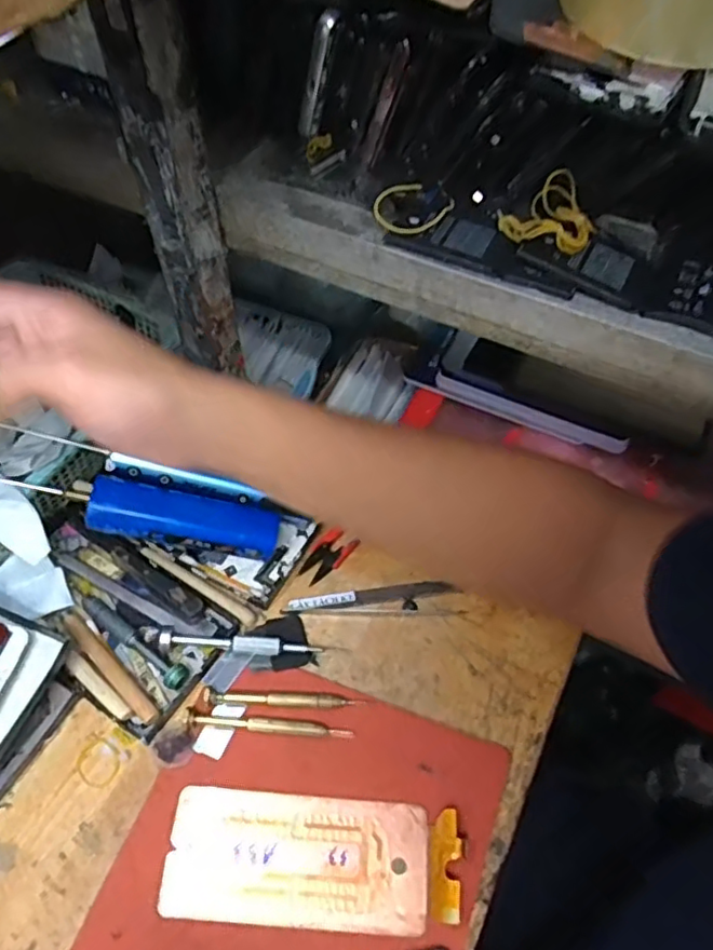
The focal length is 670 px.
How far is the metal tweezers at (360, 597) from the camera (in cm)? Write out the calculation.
Edges: (282, 611), (459, 592)
True span across the view ~ 13.3 cm
Apparent span = sqrt((459 - 282)**2 + (611 - 592)**2) = 178 px
Distance = focal length * true span / apparent span = 670 * 13.3 / 178 = 50.1 cm
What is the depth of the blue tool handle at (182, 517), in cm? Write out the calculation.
Edges: (88, 501), (278, 539)
True span across the view ~ 13.9 cm
Apparent span = sqrt((278 - 88)**2 + (539 - 501)**2) = 194 px
Distance = focal length * true span / apparent span = 670 * 13.9 / 194 = 48.0 cm
